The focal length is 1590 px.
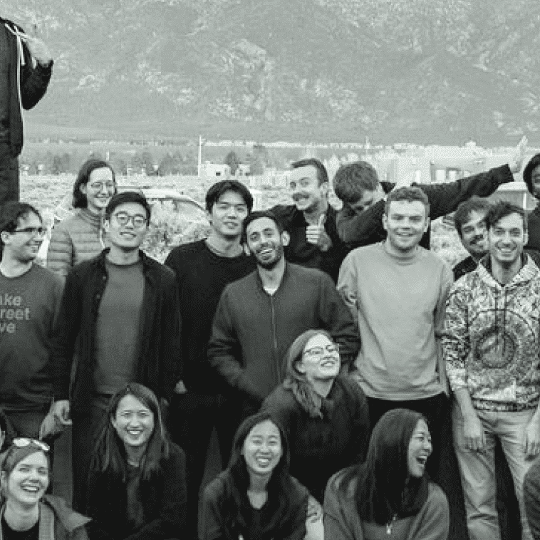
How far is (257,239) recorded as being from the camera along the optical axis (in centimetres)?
802

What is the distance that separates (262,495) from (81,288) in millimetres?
1583

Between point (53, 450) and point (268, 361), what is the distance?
164 cm

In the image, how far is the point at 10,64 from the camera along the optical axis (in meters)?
9.73

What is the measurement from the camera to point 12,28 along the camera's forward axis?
986cm

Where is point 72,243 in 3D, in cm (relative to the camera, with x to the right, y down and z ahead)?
(-111, -14, 900)

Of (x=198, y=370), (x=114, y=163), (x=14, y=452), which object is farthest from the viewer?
(x=114, y=163)

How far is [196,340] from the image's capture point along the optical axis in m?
8.46

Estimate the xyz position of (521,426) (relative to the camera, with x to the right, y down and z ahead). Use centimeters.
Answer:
(128, 79, 799)

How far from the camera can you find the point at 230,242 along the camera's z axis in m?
8.60

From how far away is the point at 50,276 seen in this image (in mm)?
8484

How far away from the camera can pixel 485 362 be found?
8009 millimetres

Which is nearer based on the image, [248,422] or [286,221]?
[248,422]

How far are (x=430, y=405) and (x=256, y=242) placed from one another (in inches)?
49.6

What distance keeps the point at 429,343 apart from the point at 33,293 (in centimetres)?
210

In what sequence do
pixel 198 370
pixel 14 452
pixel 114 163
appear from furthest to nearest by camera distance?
pixel 114 163, pixel 198 370, pixel 14 452

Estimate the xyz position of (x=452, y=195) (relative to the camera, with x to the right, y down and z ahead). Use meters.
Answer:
(1.05, -0.43, 9.14)

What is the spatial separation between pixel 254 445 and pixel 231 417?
1.34m

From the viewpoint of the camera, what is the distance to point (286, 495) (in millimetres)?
7195

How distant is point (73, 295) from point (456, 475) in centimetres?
246

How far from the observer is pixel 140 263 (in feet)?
26.8

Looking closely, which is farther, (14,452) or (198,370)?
(198,370)
